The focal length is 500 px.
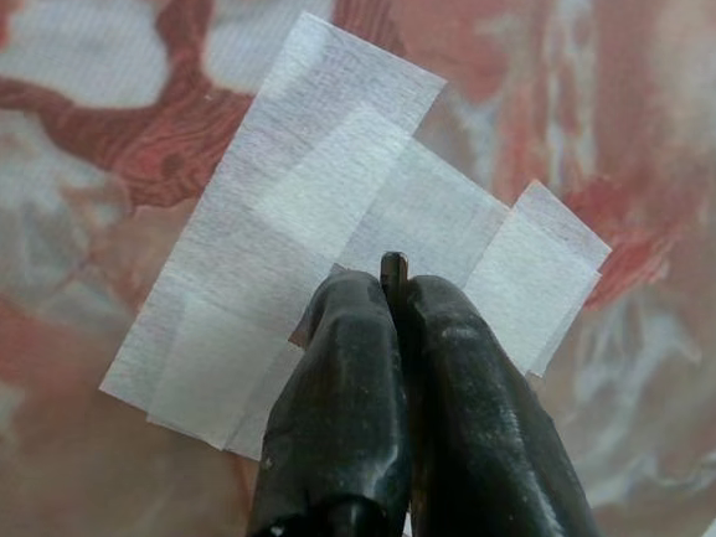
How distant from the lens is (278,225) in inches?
4.39

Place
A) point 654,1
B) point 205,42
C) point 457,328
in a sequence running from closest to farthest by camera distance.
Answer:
point 457,328
point 205,42
point 654,1

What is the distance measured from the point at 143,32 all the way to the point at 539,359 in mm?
129

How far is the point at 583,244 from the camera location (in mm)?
136

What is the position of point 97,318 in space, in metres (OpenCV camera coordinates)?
(-0.058, 0.011, 0.109)

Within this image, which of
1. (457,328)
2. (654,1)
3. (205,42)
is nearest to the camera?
(457,328)

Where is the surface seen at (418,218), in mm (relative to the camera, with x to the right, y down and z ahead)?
(14, -12, 120)

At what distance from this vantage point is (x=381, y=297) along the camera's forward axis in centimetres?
10.1

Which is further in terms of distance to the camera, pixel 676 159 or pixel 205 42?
pixel 676 159

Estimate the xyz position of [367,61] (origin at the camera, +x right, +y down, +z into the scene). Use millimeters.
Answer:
(2, -44, 105)

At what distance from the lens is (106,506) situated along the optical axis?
0.414 ft

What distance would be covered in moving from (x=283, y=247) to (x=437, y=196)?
0.127 feet

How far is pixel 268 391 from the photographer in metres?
0.125

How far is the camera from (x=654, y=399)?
0.163m

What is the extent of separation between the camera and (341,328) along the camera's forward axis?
0.073m

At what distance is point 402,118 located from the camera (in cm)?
11.1

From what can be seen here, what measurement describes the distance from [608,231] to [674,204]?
0.83 inches

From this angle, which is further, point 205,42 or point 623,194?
point 623,194

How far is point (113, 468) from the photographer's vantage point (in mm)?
123

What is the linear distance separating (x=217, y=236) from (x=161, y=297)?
0.062ft

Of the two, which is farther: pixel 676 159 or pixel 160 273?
pixel 676 159

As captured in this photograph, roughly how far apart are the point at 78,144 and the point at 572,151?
11.3 centimetres

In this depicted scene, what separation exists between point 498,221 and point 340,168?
44 millimetres
